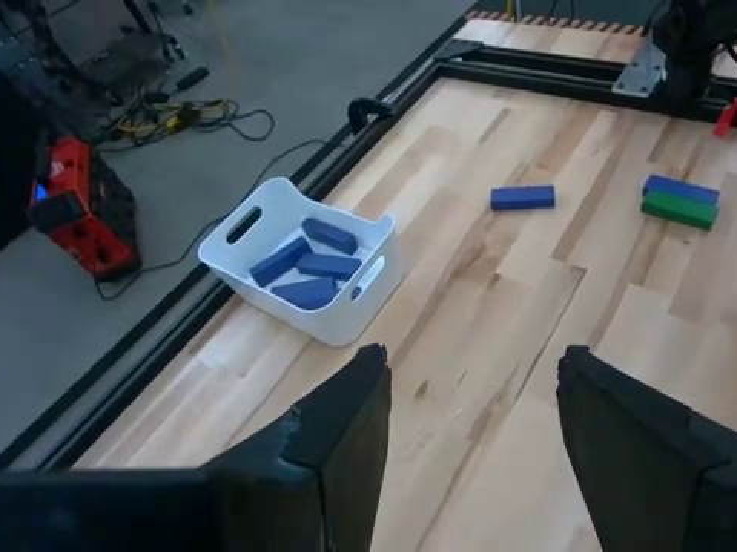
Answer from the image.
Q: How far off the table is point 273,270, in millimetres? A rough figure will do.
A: 18 mm
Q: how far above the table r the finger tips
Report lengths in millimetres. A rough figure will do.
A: 333 mm
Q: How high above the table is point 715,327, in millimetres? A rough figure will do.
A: 0 mm
